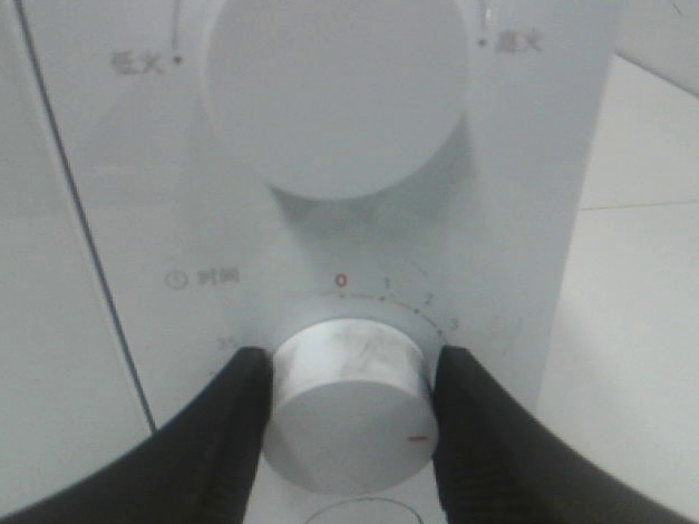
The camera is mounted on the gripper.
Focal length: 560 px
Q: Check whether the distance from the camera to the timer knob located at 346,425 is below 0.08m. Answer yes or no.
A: no
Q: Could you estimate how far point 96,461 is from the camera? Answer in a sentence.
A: The camera is 0.129m from point 96,461.
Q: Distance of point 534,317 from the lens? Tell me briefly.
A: About 0.120m.
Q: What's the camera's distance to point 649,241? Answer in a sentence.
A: That's 0.343m.
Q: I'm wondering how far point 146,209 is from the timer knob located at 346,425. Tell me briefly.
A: Somewhere around 0.054m.
